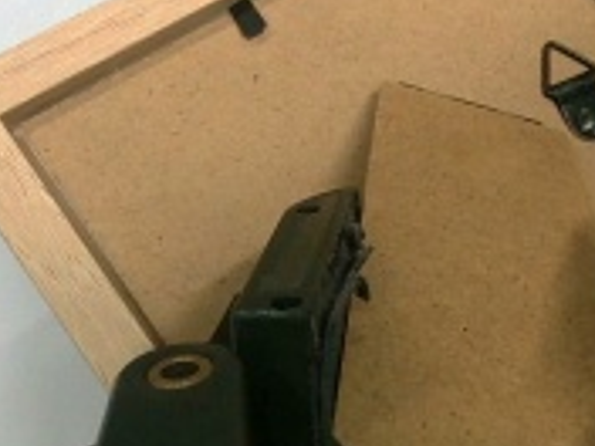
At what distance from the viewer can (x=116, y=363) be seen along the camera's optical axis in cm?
10.2

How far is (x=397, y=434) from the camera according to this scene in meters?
0.080

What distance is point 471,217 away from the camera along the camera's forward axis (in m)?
0.096

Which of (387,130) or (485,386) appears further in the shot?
(387,130)

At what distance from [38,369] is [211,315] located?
0.073 metres

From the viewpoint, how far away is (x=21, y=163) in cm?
10.7

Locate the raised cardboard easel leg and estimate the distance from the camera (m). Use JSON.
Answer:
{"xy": [491, 329], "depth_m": 0.087}

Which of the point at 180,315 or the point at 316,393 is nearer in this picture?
the point at 316,393

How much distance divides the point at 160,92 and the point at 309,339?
58mm

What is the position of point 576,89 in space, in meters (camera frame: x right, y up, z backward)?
(0.049, 0.024, -0.123)

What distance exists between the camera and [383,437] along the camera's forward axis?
0.263ft

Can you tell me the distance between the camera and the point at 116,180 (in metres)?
0.111

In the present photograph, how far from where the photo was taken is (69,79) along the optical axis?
0.111 metres

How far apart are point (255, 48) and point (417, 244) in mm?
47

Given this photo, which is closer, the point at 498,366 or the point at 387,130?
the point at 498,366

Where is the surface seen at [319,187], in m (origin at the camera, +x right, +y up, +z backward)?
(0.004, 0.005, -0.112)

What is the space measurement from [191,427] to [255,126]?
0.061 meters

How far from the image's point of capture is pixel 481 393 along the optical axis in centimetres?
8.2

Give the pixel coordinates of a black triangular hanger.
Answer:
(579, 89)
